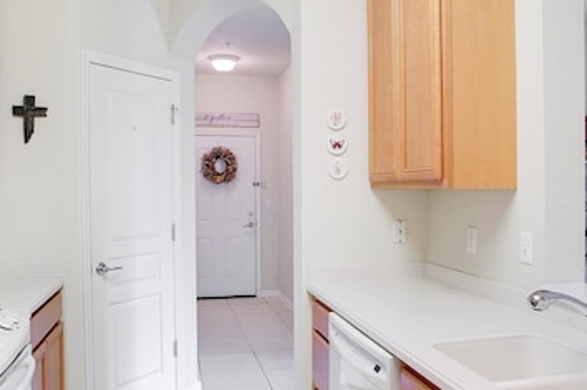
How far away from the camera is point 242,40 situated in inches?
193

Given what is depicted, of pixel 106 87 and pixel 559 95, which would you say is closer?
pixel 559 95

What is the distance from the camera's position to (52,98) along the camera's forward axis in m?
2.64

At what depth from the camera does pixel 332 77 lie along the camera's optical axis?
254 centimetres

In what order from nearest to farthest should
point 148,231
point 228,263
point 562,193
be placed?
1. point 562,193
2. point 148,231
3. point 228,263

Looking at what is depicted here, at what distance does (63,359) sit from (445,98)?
2210 millimetres

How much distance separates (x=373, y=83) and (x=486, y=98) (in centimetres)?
69

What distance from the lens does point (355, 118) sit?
8.42 feet

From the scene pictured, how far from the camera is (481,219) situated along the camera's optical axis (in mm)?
2138

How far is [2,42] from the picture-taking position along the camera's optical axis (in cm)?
259

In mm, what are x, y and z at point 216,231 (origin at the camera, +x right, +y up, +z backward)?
(-947, -454, -6407)

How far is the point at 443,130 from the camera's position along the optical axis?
74.8 inches

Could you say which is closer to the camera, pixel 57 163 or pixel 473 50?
pixel 473 50

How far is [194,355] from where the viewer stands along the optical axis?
338 centimetres

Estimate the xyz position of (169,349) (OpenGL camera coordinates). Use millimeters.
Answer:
(-763, -958, -3213)

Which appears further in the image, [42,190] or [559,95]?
[42,190]

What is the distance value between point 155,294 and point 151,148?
2.87 ft

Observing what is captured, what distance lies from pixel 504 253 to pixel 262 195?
4683mm

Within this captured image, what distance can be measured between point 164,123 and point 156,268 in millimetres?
874

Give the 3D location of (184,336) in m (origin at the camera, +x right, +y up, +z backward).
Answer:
(-0.69, -0.90, -3.29)

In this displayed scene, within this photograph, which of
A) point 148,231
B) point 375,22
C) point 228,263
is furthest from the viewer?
point 228,263

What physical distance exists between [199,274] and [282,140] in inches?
76.4

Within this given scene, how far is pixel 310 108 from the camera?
2.52 m
